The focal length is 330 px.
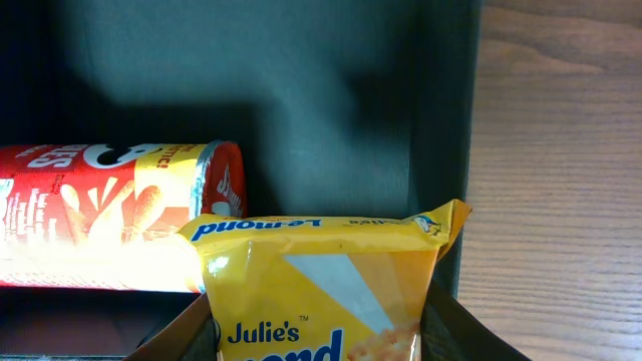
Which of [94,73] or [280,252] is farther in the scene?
[94,73]

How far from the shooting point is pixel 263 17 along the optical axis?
0.17 meters

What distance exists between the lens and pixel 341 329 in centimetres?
7.2

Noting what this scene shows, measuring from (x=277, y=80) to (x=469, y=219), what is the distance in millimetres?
131

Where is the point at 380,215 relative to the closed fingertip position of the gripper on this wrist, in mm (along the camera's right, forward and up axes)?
(35, 89, 15)

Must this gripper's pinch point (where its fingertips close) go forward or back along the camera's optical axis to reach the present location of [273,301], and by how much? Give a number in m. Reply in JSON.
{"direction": "back", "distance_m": 0.024}

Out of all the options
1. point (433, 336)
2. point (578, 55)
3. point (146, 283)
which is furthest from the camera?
point (578, 55)

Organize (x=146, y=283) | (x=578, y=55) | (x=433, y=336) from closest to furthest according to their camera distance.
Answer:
(x=433, y=336) < (x=146, y=283) < (x=578, y=55)

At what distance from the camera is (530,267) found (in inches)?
7.29

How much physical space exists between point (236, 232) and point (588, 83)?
0.19 m

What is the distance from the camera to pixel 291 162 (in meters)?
0.18

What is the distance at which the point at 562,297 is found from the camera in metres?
0.19

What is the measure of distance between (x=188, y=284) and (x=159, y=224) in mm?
27

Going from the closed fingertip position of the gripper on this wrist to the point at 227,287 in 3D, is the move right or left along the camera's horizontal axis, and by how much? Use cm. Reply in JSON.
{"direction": "left", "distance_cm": 2.0}

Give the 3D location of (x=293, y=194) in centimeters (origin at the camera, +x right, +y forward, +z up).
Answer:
(-1.4, 18.5, -0.9)

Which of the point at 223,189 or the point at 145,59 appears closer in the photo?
the point at 223,189

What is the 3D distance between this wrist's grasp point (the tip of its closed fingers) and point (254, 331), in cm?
2.7

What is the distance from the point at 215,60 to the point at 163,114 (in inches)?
1.68

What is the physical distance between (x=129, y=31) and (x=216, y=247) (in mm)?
162

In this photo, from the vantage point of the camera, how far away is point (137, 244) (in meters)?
0.13

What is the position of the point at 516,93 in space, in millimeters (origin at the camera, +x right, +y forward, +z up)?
(103, 168, 44)

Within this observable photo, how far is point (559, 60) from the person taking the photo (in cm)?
16.4

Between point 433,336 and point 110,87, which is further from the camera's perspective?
point 110,87

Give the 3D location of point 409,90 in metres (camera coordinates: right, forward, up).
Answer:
(0.048, 0.170, 0.046)

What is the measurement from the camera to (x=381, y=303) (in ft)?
0.24

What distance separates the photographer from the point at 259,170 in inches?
7.25

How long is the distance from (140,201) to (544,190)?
200mm
